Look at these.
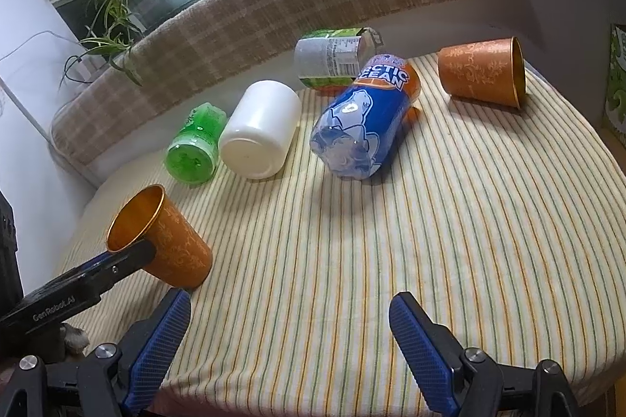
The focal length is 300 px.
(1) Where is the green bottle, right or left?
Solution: left
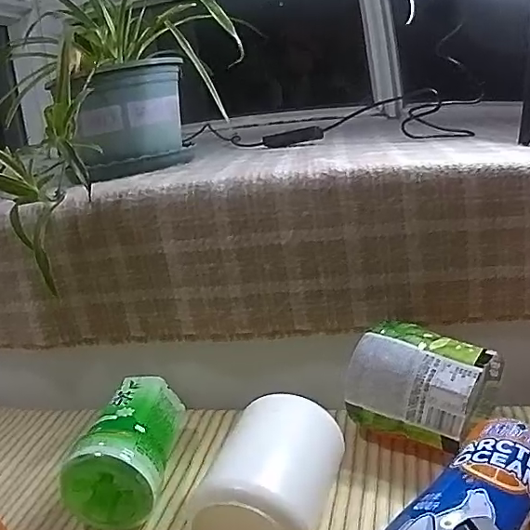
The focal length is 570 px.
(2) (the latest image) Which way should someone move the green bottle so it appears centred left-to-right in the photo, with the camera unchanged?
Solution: right
